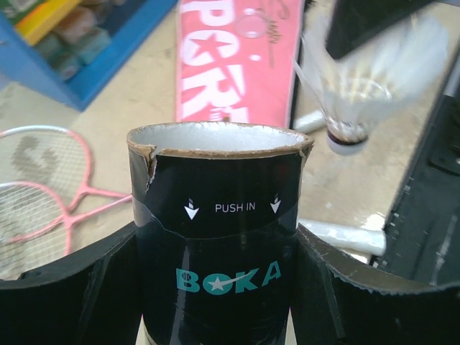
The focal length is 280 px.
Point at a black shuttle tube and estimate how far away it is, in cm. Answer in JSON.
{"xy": [215, 180], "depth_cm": 7.9}
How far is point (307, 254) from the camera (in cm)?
9.6
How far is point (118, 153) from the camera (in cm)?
44.3
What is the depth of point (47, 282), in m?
0.061
